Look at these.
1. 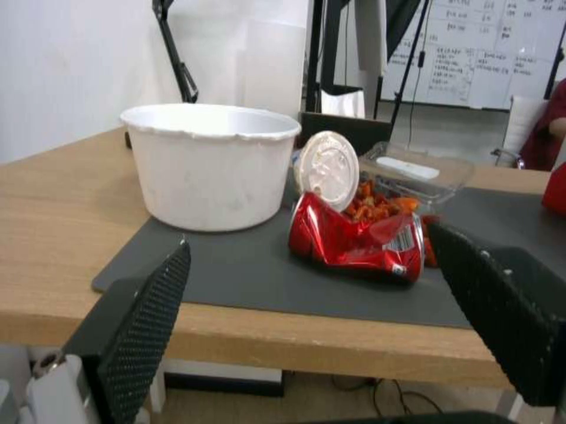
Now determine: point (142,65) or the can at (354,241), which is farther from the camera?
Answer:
point (142,65)
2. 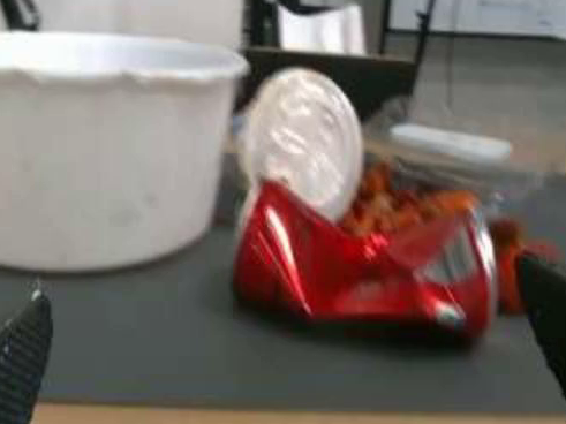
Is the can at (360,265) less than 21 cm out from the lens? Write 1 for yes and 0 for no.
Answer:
0
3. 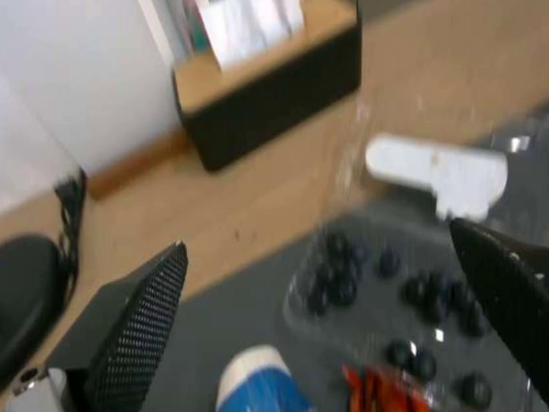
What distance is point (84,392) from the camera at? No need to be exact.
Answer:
7 cm
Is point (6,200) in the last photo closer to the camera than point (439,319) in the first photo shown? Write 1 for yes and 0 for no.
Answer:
0
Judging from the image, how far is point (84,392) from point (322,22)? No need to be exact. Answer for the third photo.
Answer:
45 cm
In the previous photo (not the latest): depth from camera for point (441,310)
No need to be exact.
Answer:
27 cm
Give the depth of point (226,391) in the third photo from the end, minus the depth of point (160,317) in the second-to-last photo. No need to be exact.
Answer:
87 cm
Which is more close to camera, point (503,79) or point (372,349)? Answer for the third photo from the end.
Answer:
point (372,349)
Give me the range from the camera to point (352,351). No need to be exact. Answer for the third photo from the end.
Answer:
21 cm
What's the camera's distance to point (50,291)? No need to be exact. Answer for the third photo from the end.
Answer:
24 cm
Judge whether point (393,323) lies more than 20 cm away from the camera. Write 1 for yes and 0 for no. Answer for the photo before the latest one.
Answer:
1
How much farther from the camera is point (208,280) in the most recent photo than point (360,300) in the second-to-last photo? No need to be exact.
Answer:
8 cm
